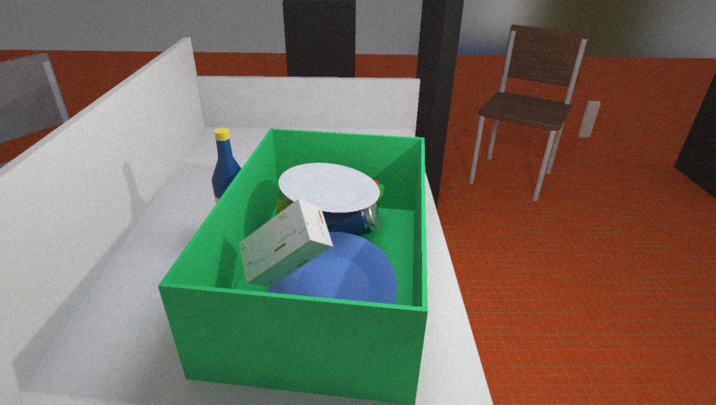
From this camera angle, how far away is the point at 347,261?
0.94 m

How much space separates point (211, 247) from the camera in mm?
836

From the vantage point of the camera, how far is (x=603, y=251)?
2.18 meters

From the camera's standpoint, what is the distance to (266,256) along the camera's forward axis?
0.82 meters

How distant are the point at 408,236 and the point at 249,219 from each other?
0.40 m

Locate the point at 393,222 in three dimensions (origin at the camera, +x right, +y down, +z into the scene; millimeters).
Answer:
(93, 53, 1198)

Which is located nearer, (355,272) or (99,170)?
(355,272)

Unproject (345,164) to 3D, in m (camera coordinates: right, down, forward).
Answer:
(-0.033, -0.102, 1.195)

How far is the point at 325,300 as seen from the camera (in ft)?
2.13

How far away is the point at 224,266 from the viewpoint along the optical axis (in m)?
0.91

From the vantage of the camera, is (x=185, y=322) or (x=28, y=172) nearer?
(x=185, y=322)

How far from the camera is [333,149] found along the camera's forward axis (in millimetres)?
1176

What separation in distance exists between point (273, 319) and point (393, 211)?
62.6 cm

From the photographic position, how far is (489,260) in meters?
2.12

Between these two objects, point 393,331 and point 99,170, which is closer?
point 393,331

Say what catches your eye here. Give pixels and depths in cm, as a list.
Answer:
- plate [329,186]: 102.9 cm
- box [284,244]: 79.8 cm

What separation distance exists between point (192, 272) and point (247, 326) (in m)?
0.15

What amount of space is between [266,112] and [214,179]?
2.493ft
